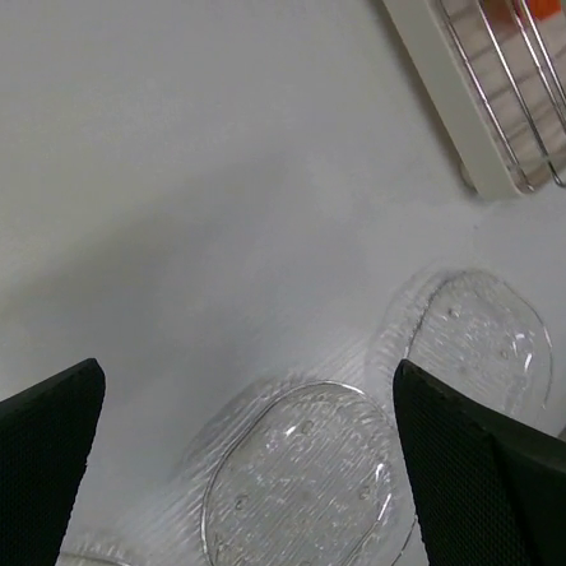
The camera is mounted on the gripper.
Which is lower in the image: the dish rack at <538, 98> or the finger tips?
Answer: The finger tips
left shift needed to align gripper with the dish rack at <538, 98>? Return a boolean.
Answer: False
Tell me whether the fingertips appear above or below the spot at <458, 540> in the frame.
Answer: Above
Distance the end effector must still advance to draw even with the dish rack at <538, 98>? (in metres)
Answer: 0.308
